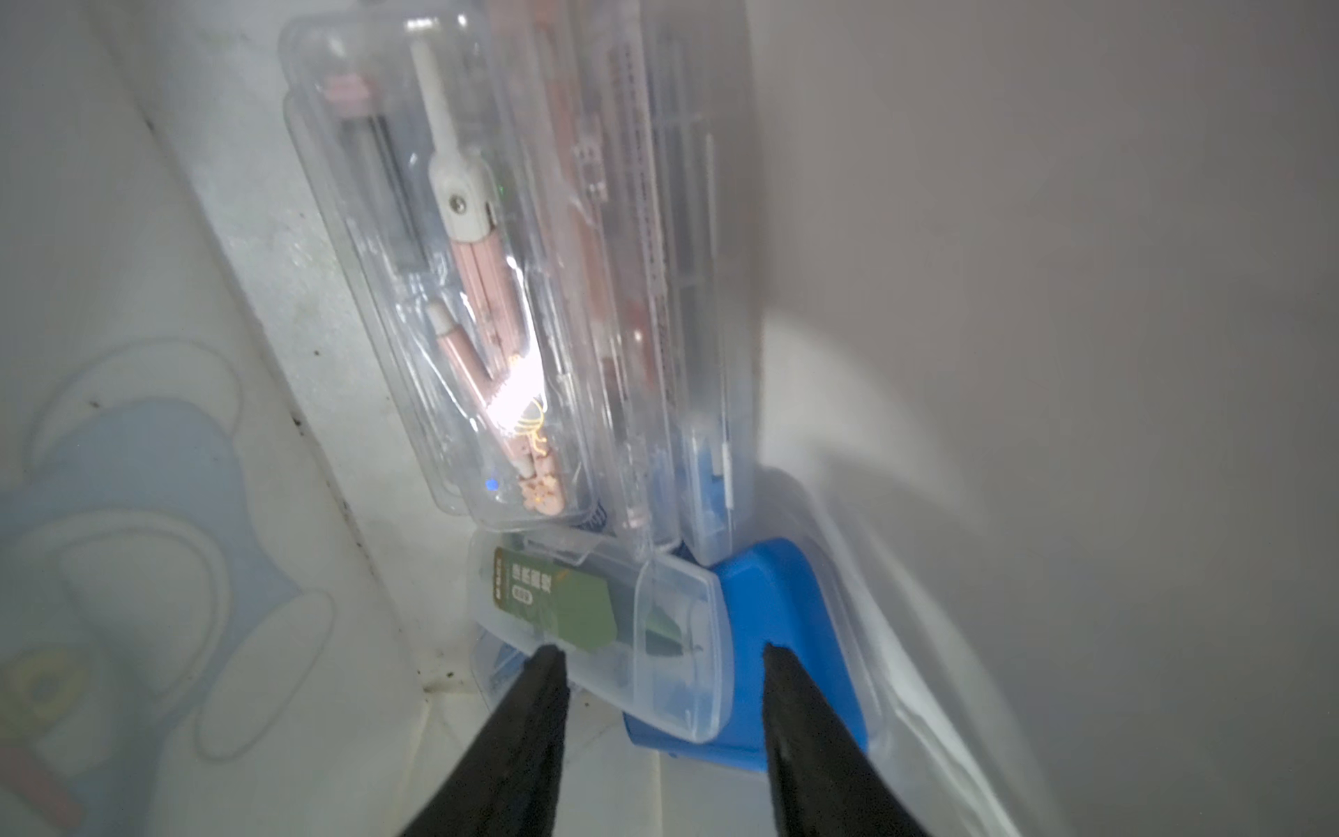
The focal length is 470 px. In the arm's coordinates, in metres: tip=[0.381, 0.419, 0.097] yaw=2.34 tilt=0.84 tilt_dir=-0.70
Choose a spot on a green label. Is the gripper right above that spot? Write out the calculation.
Green label: at (572, 609)
Where the gripper would land: (776, 576)
Offset right in the image ~ -0.052 m
Offset up in the image ~ -0.036 m
Image right, in the arm's axes = (cos(yaw), sin(yaw)) = (cos(2.34), sin(2.34)) = (-0.696, 0.718)
Image up, in the arm's axes = (-sin(yaw), cos(yaw)) = (-0.718, -0.696)
Move = offset right * image right + offset up * image up = -0.052 * (-0.696, 0.718) + (-0.036) * (-0.718, -0.696) = (0.062, -0.012) m
New position = tip + move = (0.381, 0.419) + (0.062, -0.012) = (0.443, 0.407) m
Distance to move = sqrt(0.062**2 + (-0.012)**2) = 0.063 m
Lined up (within 0.02 m)? 0.063 >= 0.02, so no
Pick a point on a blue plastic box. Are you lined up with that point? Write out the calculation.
Blue plastic box: at (797, 602)
Where the gripper would land: (776, 576)
Offset right in the image ~ 0.006 m
Offset up in the image ~ -0.006 m
Image right, in the arm's axes = (cos(yaw), sin(yaw)) = (cos(2.34), sin(2.34)) = (-0.696, 0.718)
Image up, in the arm's axes = (-sin(yaw), cos(yaw)) = (-0.718, -0.696)
Move = offset right * image right + offset up * image up = 0.006 * (-0.696, 0.718) + (-0.006) * (-0.718, -0.696) = (0.000, 0.008) m
New position = tip + move = (0.381, 0.419) + (0.000, 0.008) = (0.381, 0.427) m
Distance to move = sqrt(0.000**2 + 0.008**2) = 0.008 m
Lined up (within 0.02 m)? 0.008 < 0.02, so yes
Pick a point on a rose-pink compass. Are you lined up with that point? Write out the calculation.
Rose-pink compass: at (480, 274)
Where the gripper would land: (776, 576)
Offset right in the image ~ -0.079 m
Offset up in the image ~ 0.060 m
Image right, in the arm's axes = (cos(yaw), sin(yaw)) = (cos(2.34), sin(2.34)) = (-0.696, 0.718)
Image up, in the arm's axes = (-sin(yaw), cos(yaw)) = (-0.718, -0.696)
Move = offset right * image right + offset up * image up = -0.079 * (-0.696, 0.718) + 0.060 * (-0.718, -0.696) = (0.012, -0.098) m
New position = tip + move = (0.381, 0.419) + (0.012, -0.098) = (0.393, 0.321) m
Distance to move = sqrt(0.012**2 + (-0.098)**2) = 0.099 m
Lined up (within 0.02 m)? 0.099 >= 0.02, so no
